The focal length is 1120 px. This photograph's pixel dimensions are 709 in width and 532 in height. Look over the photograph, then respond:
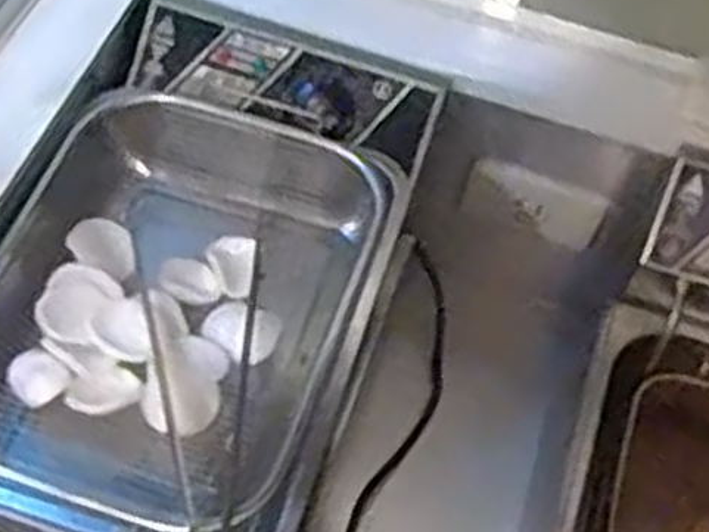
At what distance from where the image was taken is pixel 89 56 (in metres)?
0.87

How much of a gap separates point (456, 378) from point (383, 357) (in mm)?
68

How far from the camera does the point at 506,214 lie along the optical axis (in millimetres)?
1018

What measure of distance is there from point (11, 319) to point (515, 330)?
0.46 meters

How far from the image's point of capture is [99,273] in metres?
0.81

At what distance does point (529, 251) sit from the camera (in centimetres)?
102.2

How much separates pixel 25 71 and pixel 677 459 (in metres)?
0.60

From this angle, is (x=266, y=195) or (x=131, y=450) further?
(x=266, y=195)

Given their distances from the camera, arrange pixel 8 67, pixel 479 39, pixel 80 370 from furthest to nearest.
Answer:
pixel 479 39
pixel 8 67
pixel 80 370

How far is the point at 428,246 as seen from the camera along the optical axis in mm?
1017

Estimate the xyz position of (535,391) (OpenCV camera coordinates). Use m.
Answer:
(0.161, 0.112, 1.007)

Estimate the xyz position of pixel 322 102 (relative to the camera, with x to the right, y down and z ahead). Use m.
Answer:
(-0.026, -0.128, 0.888)

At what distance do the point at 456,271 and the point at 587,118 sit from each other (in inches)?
7.91

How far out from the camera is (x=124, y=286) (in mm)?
813

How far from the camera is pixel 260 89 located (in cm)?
90.6

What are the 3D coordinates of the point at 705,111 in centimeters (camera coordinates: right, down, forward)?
(26.2, -11.5, 87.0)

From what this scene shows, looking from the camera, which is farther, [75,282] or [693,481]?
[693,481]

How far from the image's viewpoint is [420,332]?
101.9 cm

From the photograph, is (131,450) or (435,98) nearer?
(131,450)

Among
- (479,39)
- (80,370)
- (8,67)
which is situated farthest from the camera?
(479,39)

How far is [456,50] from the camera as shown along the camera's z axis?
3.034 ft

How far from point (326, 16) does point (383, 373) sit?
1.028 feet

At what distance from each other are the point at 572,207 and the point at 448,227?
110mm
